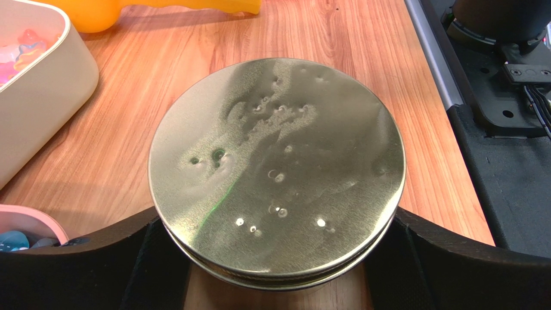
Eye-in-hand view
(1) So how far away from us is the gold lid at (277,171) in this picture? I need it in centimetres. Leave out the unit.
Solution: 8.4
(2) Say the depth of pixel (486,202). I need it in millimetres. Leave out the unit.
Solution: 151
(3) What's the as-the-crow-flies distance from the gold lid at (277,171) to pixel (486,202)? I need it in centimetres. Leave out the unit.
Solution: 13.3
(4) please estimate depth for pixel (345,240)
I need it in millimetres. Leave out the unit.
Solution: 73
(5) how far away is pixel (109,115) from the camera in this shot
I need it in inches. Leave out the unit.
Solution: 7.4
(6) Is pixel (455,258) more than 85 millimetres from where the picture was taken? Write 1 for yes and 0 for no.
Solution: 0
